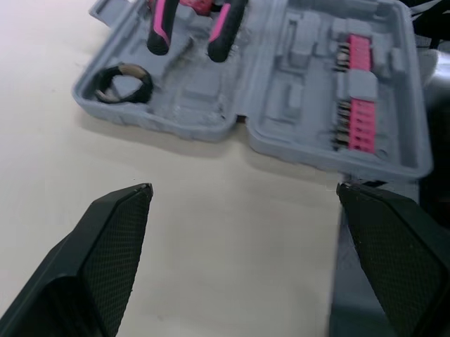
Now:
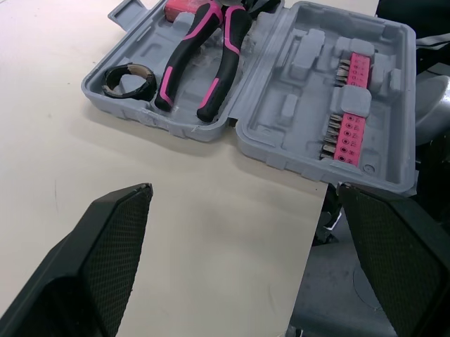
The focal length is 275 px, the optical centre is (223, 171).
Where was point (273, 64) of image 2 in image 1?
[274, 53]
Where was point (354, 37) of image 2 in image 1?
[347, 17]
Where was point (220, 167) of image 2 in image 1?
[233, 167]
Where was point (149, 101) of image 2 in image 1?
[148, 103]
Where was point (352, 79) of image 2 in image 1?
[355, 63]
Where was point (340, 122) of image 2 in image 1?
[350, 109]
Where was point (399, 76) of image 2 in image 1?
[400, 56]
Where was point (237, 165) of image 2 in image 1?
[250, 163]
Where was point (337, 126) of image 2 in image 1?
[347, 114]
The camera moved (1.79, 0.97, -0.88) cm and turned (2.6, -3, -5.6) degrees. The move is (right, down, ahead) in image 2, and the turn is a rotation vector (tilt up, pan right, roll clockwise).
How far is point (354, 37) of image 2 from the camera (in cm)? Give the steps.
In image 1: (347, 17)
Lens distortion: too large to triangulate
Depth: about 27.4 cm
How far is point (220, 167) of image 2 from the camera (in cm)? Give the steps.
In image 1: (233, 167)
Lens distortion: small
Corrected for the turn = (233, 167) rotated by (-2.6, 3, 5.6) degrees = (247, 181)
Parallax in x = 247 - 220 = 27 px
Pixels from centre = 247 - 223 = 24 px
Depth = (focal length * move right - pixels from centre * move ahead) / parallax = (275 * 1.79 - 24 * (-0.88)) / 27 = (492.25 - (-21.12)) / 27 = 513.37 / 27 = 19.0 cm
